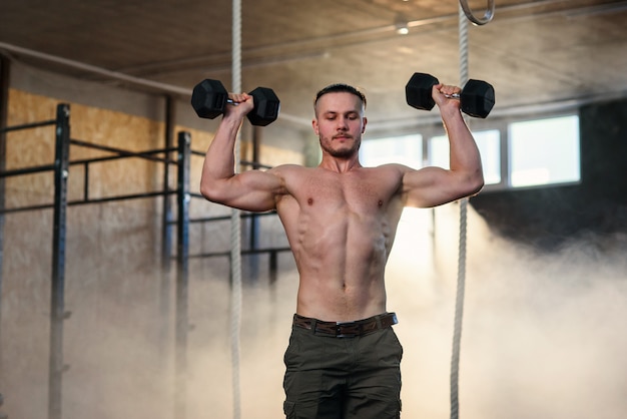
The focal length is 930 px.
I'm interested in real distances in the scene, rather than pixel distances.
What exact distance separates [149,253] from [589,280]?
398 cm

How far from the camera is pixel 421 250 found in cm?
934

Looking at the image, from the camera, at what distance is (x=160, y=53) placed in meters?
7.71

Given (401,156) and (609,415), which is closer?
(609,415)

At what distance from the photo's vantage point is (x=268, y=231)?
9.88m

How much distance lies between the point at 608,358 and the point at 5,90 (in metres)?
5.18

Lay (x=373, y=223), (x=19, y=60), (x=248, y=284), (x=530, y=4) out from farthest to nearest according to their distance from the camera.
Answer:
(x=248, y=284) > (x=19, y=60) > (x=530, y=4) > (x=373, y=223)

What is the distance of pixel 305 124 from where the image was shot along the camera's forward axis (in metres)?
10.2

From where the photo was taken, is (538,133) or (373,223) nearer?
(373,223)

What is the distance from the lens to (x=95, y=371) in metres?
7.72

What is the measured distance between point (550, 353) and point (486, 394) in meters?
0.62

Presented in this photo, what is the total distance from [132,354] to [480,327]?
285 cm

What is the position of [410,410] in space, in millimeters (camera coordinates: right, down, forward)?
(692, 1439, 6656)

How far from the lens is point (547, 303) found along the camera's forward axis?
7.80m

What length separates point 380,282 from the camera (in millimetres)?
2559

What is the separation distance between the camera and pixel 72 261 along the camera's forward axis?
7898 mm

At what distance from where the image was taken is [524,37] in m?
7.18

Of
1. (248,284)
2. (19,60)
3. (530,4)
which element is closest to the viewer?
(530,4)

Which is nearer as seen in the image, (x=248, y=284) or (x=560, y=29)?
(x=560, y=29)

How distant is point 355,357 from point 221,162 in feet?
2.11

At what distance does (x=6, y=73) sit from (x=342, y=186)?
5711 mm

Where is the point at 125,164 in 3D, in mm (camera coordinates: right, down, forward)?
(-1715, -407, 8484)

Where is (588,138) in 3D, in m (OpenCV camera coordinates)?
(2.69, -0.69, 9.09)
